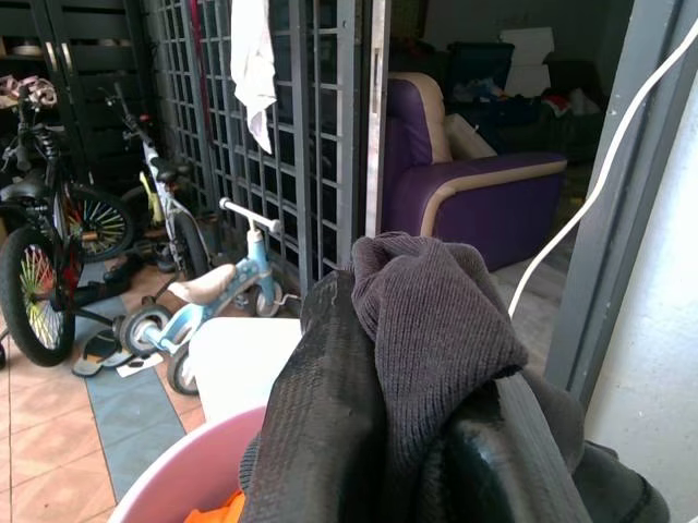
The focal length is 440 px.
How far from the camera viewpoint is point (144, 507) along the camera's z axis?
0.371m

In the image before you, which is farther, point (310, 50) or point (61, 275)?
point (61, 275)

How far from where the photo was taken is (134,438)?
1.136m

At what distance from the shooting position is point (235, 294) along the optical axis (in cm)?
145.3

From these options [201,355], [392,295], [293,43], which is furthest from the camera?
[293,43]

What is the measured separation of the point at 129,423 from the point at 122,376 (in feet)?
0.679

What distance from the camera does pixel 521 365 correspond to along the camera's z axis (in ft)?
0.202

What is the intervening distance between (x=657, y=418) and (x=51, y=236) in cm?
167.4

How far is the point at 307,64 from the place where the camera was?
1212 mm

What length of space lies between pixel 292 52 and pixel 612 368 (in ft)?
3.509

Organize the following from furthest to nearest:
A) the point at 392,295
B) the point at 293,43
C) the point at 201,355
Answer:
1. the point at 293,43
2. the point at 201,355
3. the point at 392,295

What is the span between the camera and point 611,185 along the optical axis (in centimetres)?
67.5

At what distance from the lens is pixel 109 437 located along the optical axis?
1.140 meters

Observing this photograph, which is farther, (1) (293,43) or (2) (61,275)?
(2) (61,275)

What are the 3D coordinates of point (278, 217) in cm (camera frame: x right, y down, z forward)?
(-26.4, -14.1, 161.5)

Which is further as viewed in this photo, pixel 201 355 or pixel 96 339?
pixel 96 339

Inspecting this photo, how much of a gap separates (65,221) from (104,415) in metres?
0.734

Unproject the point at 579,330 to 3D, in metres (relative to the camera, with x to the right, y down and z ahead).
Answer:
(0.401, 0.131, 0.776)

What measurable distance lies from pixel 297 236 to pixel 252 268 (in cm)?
19.0

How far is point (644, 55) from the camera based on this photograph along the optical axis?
1.925 feet

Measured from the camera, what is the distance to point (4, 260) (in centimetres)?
120.4

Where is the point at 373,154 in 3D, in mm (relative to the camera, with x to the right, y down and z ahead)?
(67, -307, 1334)

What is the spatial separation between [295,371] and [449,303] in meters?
0.025
